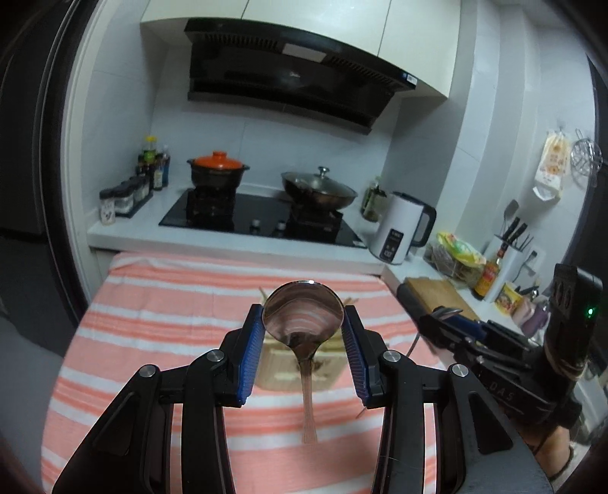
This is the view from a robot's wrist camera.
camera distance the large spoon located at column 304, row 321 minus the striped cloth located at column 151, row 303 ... -35.0 centimetres
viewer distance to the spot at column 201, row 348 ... 40.2 centimetres
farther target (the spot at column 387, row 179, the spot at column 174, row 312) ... the spot at column 387, row 179
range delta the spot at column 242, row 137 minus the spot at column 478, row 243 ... 21.4 centimetres
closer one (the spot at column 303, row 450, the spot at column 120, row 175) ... the spot at column 303, row 450
